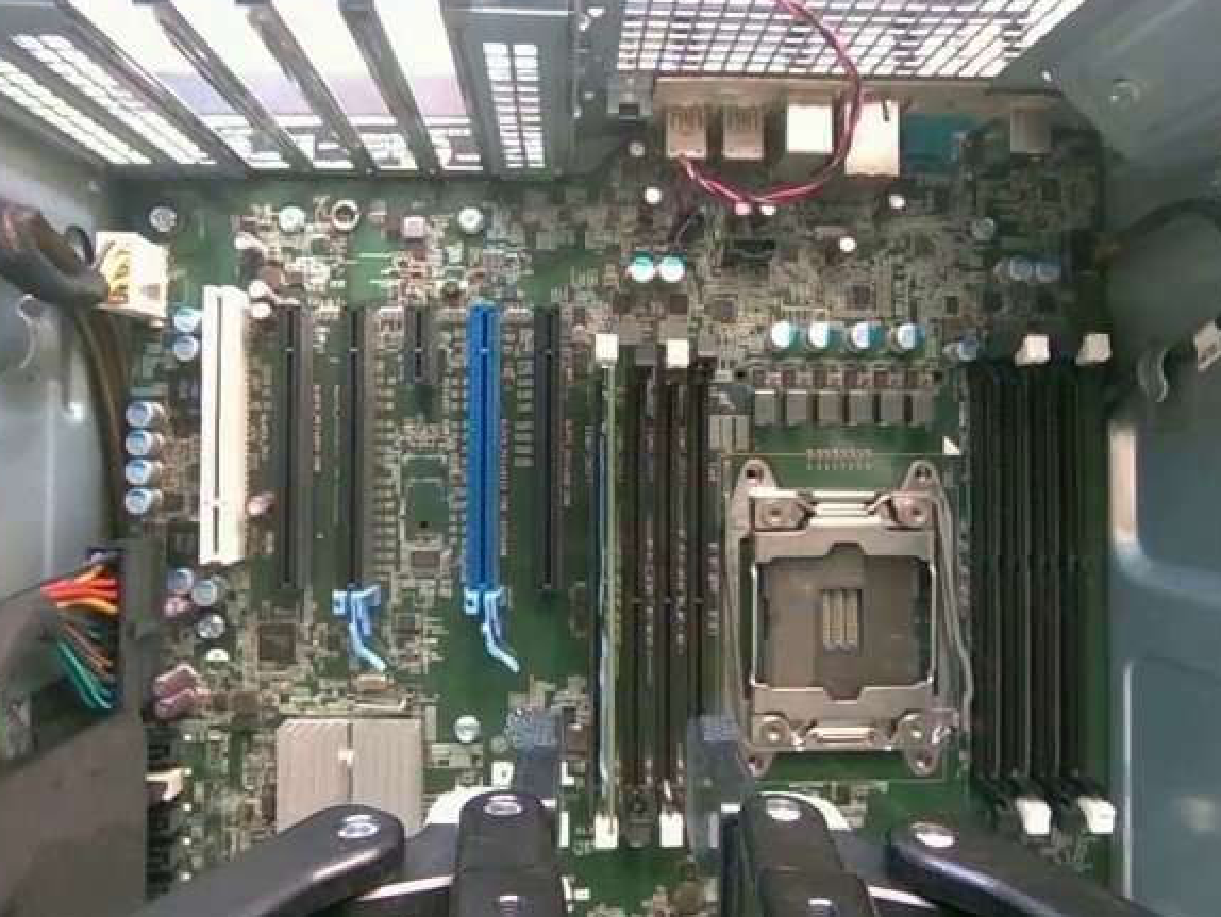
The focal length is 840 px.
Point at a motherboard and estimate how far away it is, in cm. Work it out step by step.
Position in the image: (620, 452)
Edge pixels: (169, 566), (1098, 500)
Apparent size = √((1098 - 169)² + (566 - 500)²) = 931 px
Actual size ≈ 31.0 cm
Distance from the camera = focal length · actual size / apparent size = 840 · 31.0 / 931 = 28.0 cm
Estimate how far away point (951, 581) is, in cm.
27.5
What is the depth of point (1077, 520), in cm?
27.8
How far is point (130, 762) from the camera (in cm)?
23.9
